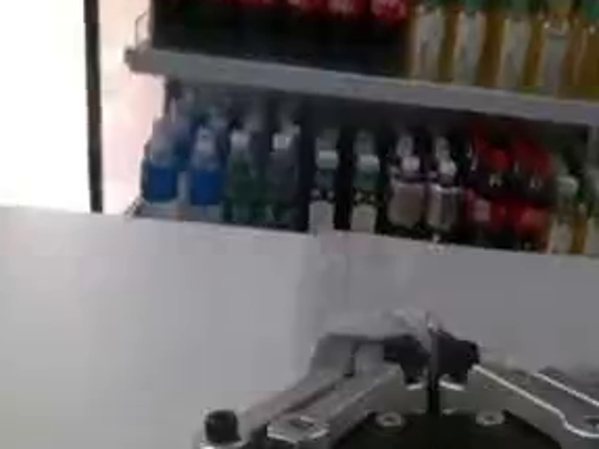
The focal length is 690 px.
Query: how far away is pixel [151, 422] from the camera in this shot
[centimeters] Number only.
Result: 27.8
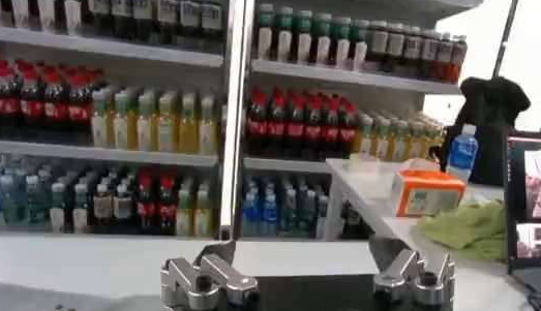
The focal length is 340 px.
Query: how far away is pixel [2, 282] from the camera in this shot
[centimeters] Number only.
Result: 43.0
